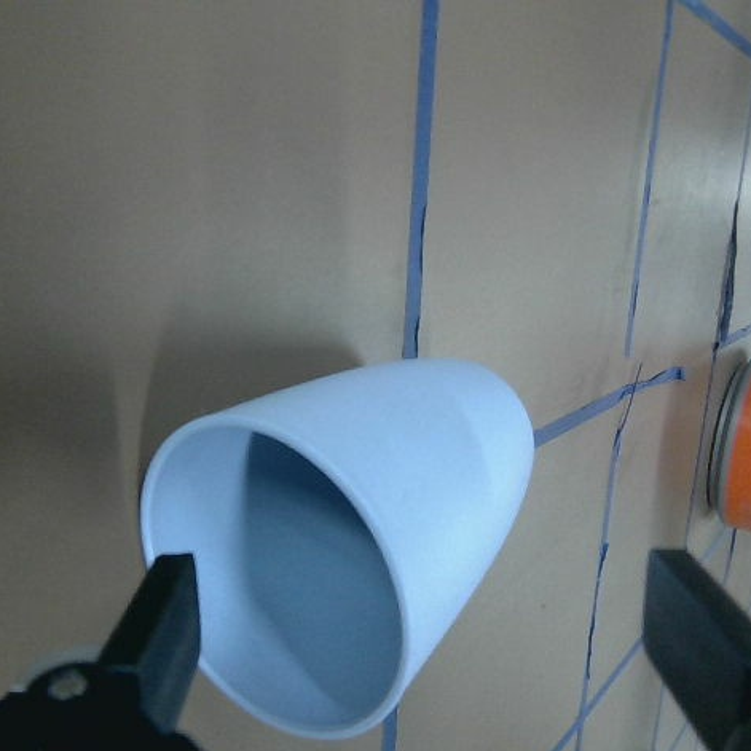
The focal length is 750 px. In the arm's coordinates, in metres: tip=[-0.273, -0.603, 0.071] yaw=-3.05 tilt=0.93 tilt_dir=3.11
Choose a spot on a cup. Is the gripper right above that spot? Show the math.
Cup: pixel (423, 466)
Spot straight below the gripper: (420, 561)
Gap right in the picture ≈ 0.013 m
Gap up in the picture ≈ 0.015 m
Picture right, in the arm's axes = (cos(yaw), sin(yaw)) = (cos(-3.05), sin(-3.05)) = (-0.996, -0.091)
Picture up, in the arm's axes = (-sin(yaw), cos(yaw)) = (0.091, -0.996)
Move = gap right · picture right + gap up · picture up = 0.013 · (-0.996, -0.091) + 0.015 · (0.091, -0.996) = (-0.012, -0.016) m
New position = tip + move = (-0.273, -0.603) + (-0.012, -0.016) = (-0.285, -0.619) m
Length of the move = √((-0.012)² + (-0.016)²) = 0.02000 m
Lined up (within 0.02 m)? 0.02000 ≥ 0.02, so no
